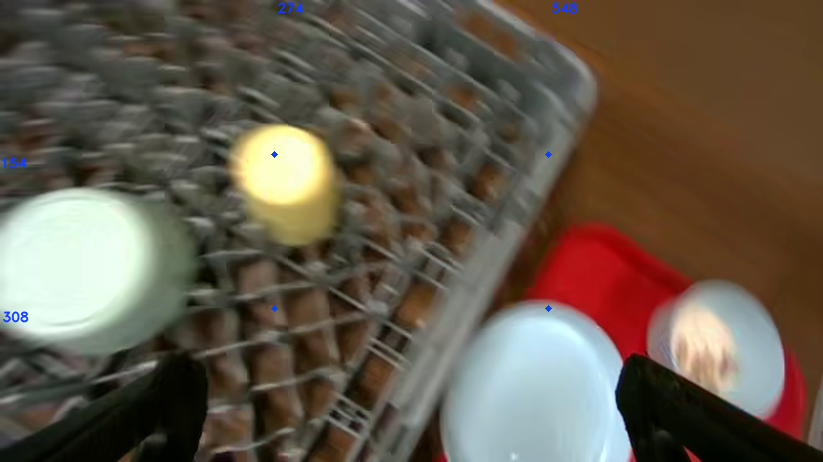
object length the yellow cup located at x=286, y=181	10.0 cm
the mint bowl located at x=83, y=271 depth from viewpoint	25.1 cm
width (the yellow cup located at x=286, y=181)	6.7 cm
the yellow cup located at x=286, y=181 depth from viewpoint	27.5 cm
